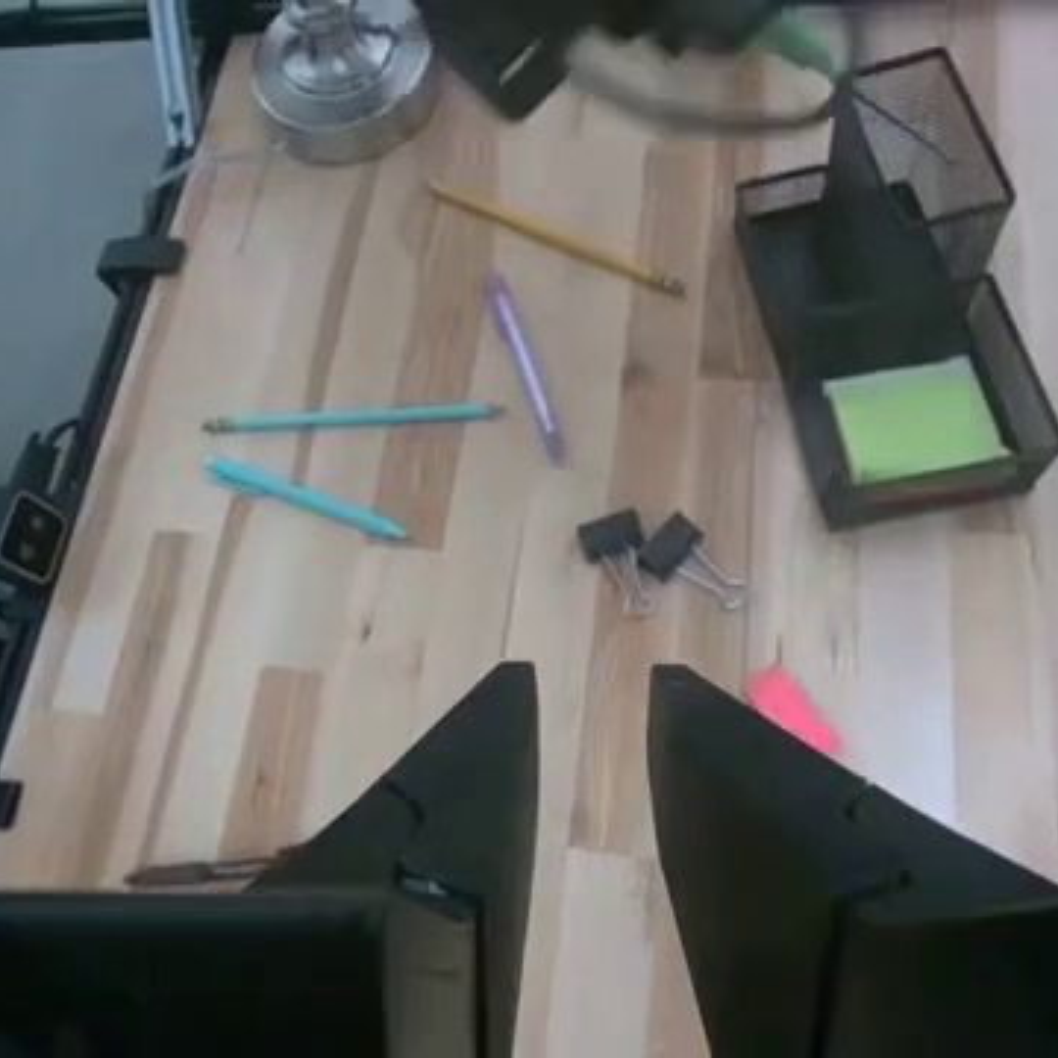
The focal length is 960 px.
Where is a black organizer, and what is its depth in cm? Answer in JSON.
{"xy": [868, 230], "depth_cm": 49.5}
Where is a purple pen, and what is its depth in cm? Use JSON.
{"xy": [495, 283], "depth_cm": 58.9}
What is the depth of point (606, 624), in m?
0.497
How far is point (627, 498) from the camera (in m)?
0.522
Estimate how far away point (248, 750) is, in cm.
50.5
